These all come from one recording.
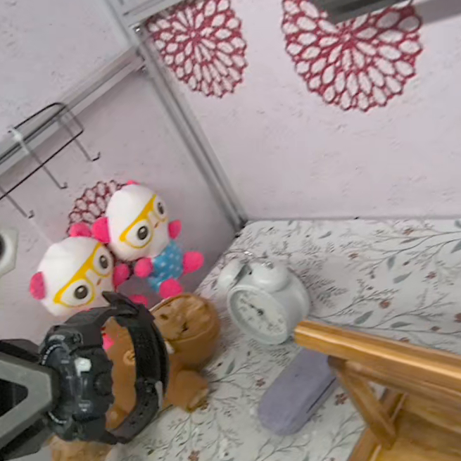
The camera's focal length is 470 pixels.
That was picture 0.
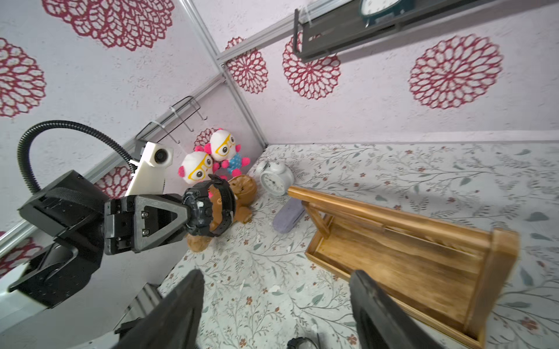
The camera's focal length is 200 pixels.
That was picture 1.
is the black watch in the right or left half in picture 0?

Left.

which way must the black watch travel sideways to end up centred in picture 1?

Right.

